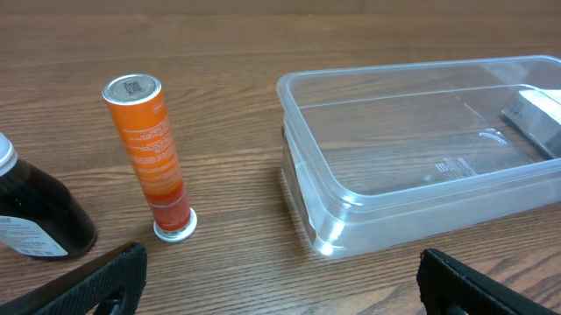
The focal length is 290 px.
(1) Which is nearer to us in this shot, the surface at 141,59 or the surface at 398,145? Reply in plain English.
Solution: The nearer one is the surface at 398,145.
(2) The surface at 474,167: how much farther than the surface at 376,218 in inches? Reply in plain English.
Solution: Around 4.8 in deeper.
(3) What depth does the camera see the surface at 532,15 at in inches? Reply in plain English.
Solution: Its depth is about 27.9 in.
(4) The surface at 398,145 to the surface at 532,15, how far in inches? Reply in plain English.
Solution: Around 27.9 in.
(5) distance camera the surface at 440,139
Use inches. Reply in plain English.
Solution: The surface at 440,139 sits about 13.6 in away.
(6) The surface at 440,20 is how far from the camera in inches? Reply in plain English.
Solution: Its depth is about 24.7 in.
